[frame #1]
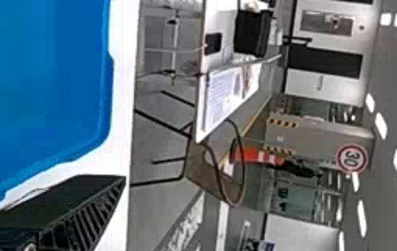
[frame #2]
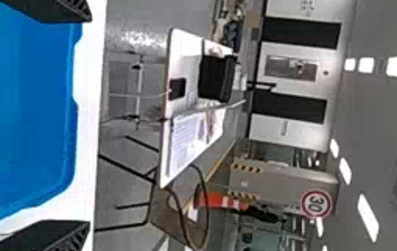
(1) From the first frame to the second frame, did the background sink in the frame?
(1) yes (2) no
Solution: (1)
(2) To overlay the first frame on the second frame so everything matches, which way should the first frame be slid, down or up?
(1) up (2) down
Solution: (2)
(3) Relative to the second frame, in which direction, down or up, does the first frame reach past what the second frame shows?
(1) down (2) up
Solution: (1)
